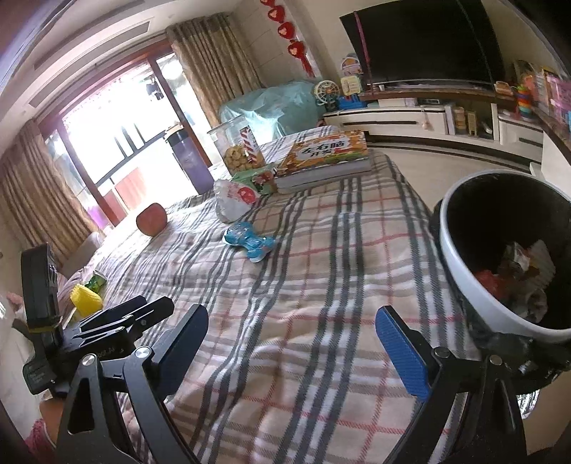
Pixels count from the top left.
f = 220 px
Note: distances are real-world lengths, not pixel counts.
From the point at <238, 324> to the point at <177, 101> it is 2.67 m.
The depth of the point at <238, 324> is 0.19 m.
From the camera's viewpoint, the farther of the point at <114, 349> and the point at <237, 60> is the point at <237, 60>.
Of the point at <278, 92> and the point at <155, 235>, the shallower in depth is the point at <155, 235>.
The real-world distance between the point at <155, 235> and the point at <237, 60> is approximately 2.59 m.
